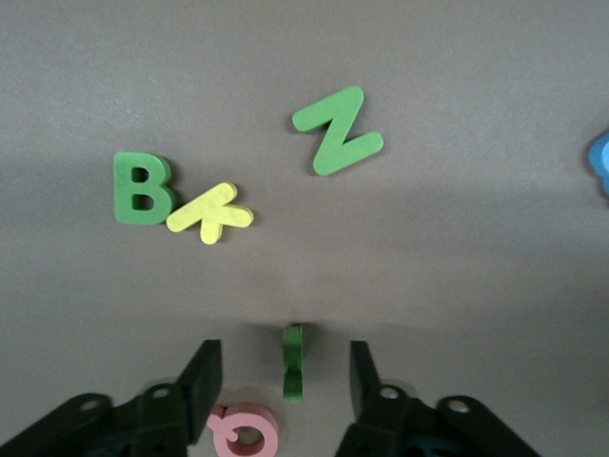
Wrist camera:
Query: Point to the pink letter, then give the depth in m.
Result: x=245, y=431, 0.187 m
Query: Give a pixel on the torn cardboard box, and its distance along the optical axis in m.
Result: No torn cardboard box in view, so I can't say.
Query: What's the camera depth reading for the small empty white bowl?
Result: I'd need a view that shows the small empty white bowl, and this one doesn't.
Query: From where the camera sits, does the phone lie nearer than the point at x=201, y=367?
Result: The camera can't see the phone from here.
